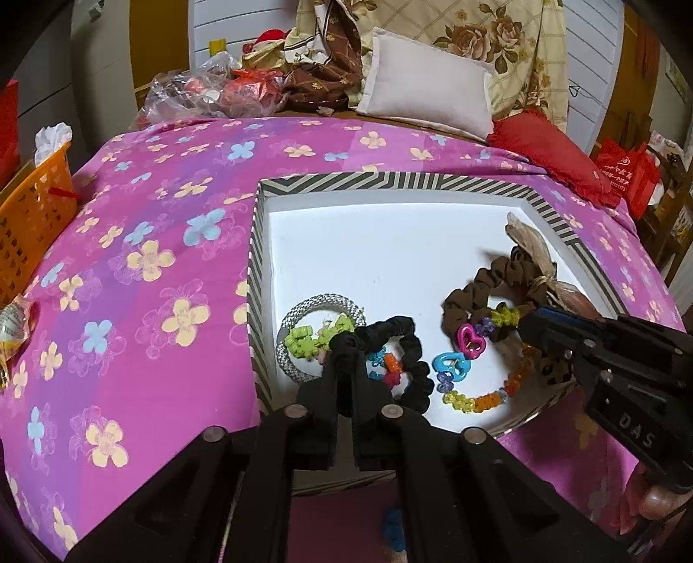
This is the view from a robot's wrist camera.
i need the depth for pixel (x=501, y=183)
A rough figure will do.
I'd say 26 centimetres.
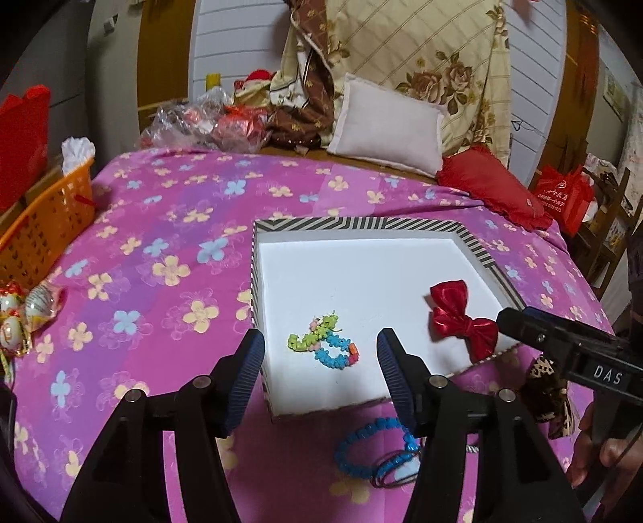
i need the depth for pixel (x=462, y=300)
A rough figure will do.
I'd say 25 centimetres.
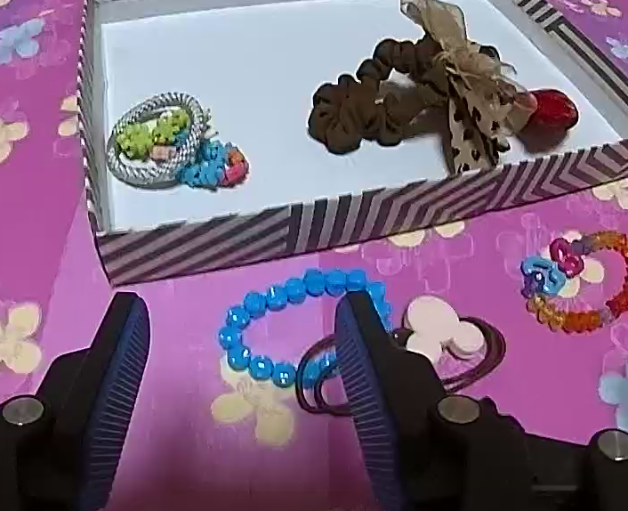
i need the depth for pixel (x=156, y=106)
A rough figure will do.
I'd say 27 centimetres.
